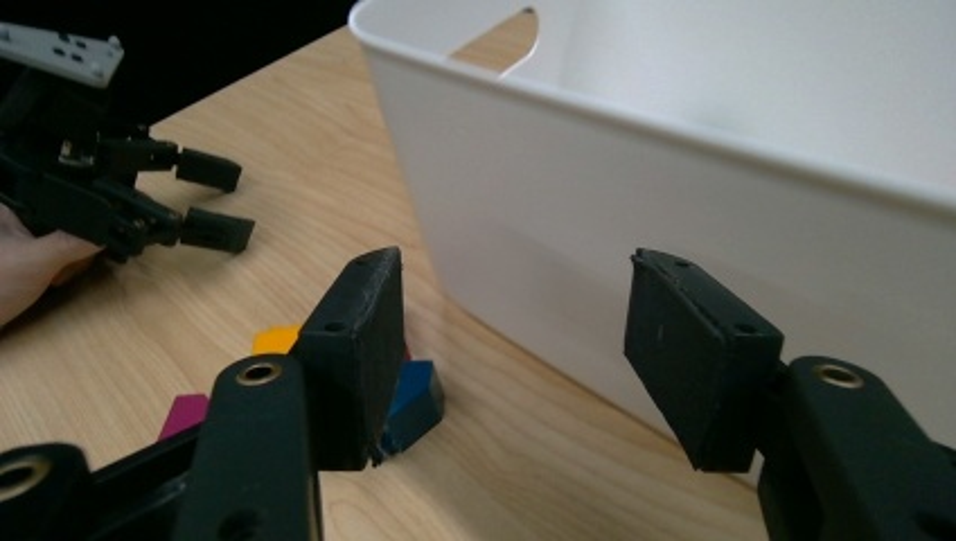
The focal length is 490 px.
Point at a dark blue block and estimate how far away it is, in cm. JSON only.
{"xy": [411, 400], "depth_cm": 19.8}
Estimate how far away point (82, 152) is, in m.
0.271
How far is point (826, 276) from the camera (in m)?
0.100
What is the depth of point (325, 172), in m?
0.372
